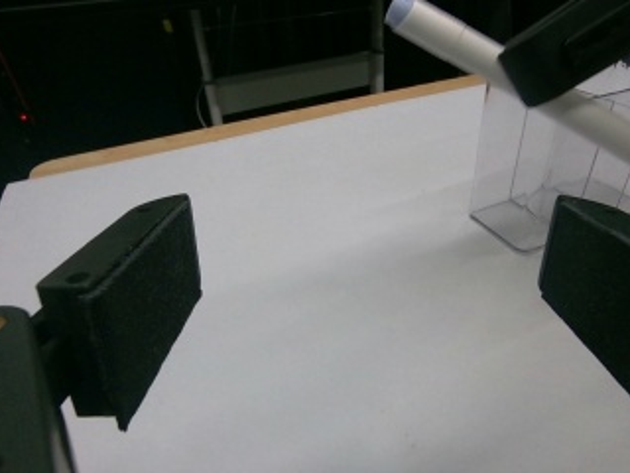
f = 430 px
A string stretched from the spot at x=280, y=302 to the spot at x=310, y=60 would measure 71.7 inches.
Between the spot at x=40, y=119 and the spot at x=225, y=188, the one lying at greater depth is the spot at x=40, y=119.
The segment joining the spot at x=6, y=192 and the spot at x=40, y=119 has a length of 67.1 inches.
